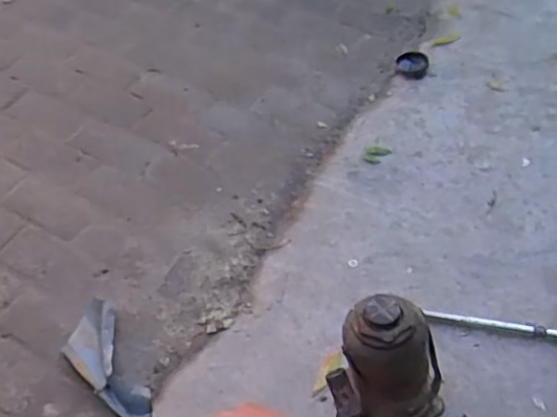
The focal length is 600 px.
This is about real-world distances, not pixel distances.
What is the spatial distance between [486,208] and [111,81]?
0.893m

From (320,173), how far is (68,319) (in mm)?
569

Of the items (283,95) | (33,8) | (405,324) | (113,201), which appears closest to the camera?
(405,324)

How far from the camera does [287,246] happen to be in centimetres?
113.5

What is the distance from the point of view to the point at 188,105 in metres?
1.368

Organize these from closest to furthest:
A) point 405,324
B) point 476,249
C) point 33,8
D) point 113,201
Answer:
point 405,324, point 476,249, point 113,201, point 33,8

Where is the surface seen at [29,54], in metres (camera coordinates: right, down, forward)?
(-0.623, -0.384, 1.494)

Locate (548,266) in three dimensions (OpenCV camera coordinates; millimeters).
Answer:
(453, 97, 1001)

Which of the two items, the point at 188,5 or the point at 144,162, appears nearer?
the point at 144,162

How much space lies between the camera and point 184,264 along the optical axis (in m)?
1.120

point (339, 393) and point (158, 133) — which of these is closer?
point (339, 393)

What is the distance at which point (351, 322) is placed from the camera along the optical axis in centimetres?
76.5

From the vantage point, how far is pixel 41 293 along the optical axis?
3.556 ft

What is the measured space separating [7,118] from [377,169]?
2.716 ft

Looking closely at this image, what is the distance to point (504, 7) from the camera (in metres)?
1.612

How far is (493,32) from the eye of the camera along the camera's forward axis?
5.071ft

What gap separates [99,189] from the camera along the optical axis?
4.039 ft

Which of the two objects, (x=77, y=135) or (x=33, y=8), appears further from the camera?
(x=33, y=8)

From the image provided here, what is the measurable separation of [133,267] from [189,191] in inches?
8.05

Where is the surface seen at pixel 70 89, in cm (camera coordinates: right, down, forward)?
(-48.8, -27.9, 140.1)

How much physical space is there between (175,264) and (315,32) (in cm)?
76.2

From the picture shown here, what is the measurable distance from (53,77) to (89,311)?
0.662 metres

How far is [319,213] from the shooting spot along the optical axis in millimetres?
1182
